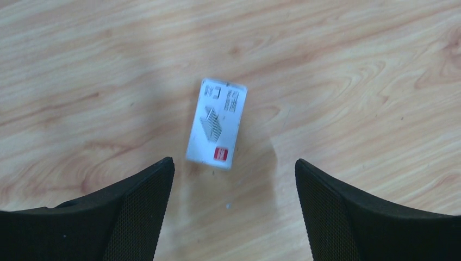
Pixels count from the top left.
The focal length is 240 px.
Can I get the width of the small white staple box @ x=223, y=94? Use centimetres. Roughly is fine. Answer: About 3 centimetres.
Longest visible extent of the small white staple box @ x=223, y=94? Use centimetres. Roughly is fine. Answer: About 6 centimetres.
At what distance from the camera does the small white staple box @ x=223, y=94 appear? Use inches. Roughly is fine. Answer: About 6 inches.
